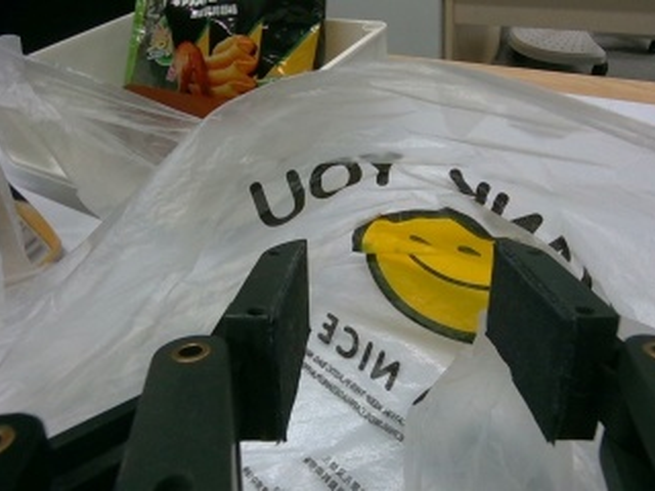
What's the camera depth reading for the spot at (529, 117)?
155 millimeters

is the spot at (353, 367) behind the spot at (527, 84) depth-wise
yes

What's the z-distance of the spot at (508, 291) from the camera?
90 millimeters

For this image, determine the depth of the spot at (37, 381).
196 millimeters

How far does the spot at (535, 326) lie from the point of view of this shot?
79 millimeters

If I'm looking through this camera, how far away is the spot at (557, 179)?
170 millimeters

